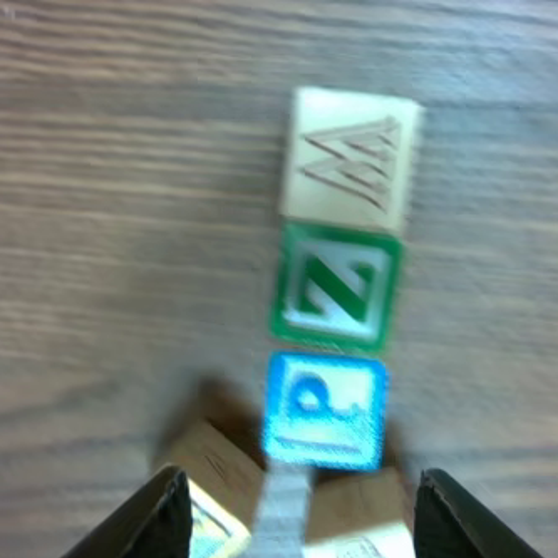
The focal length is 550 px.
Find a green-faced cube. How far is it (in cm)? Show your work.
Position in the image: (341, 262)
Endpoints: (327, 347), (344, 229)
Apparent size = sqrt((344 - 327)^2 + (347 - 229)^2) = 119 px
True size: about 3.0 cm
Distance from the camera = focal length * true size / apparent size = 550 * 3.0 / 119 = 13.9 cm
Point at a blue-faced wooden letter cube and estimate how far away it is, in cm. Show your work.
Position in the image: (325, 387)
Endpoints: (267, 406), (383, 416)
Apparent size = sqrt((383 - 267)^2 + (416 - 406)^2) = 116 px
True size: about 3.0 cm
Distance from the camera = focal length * true size / apparent size = 550 * 3.0 / 116 = 14.2 cm
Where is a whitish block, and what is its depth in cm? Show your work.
Position in the image: (356, 128)
Endpoints: (341, 225), (360, 94)
Apparent size = sqrt((360 - 341)^2 + (225 - 94)^2) = 132 px
True size: about 3.0 cm
Distance from the camera = focal length * true size / apparent size = 550 * 3.0 / 132 = 12.5 cm
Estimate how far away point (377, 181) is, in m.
0.127
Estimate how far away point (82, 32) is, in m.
0.155
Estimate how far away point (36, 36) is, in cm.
15.6
